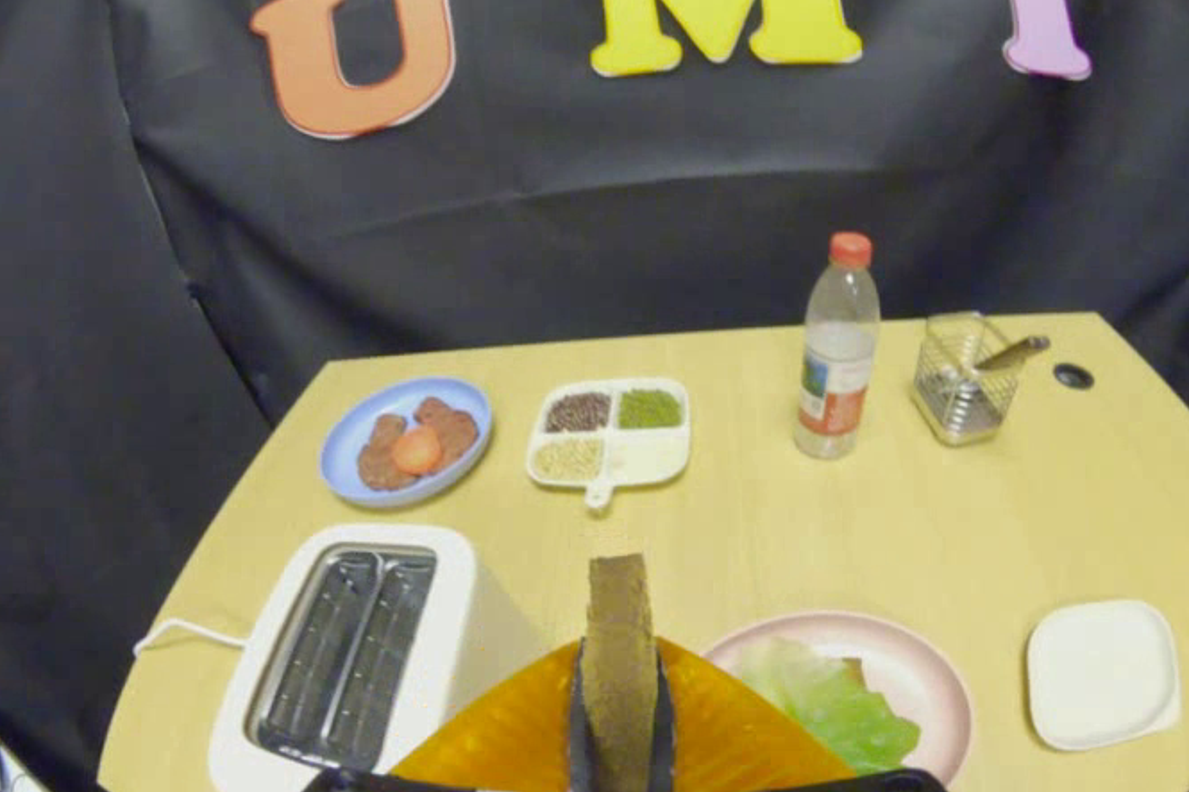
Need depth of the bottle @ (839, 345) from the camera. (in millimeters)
Roughly 451mm from the viewpoint.

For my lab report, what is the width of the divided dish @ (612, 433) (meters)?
It's about 0.162m across.

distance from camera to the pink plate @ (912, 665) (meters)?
0.323m from the camera.

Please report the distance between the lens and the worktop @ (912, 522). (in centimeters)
The worktop @ (912, 522) sits about 45.3cm away.

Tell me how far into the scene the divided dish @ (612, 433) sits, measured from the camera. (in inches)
Maybe 22.6in.

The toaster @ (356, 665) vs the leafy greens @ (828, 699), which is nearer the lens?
Should be the toaster.

